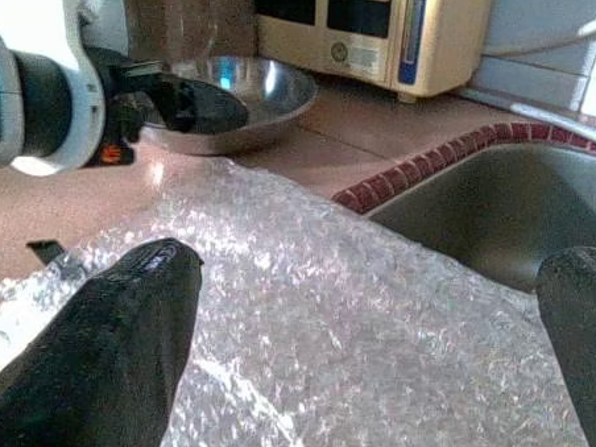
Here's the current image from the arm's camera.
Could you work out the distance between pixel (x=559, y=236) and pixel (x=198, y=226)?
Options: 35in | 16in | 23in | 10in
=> 16in
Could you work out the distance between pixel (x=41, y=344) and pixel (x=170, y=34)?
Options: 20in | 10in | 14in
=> 20in
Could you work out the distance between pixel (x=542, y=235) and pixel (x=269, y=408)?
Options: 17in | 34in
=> 17in
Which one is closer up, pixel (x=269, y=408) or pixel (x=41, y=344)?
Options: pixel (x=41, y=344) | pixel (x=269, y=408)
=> pixel (x=41, y=344)
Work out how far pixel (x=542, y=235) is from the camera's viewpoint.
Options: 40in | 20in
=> 20in
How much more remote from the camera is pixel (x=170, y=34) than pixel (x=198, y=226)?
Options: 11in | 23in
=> 11in
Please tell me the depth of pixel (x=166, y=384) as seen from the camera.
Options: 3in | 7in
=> 3in
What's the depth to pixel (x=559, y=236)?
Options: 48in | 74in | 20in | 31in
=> 20in
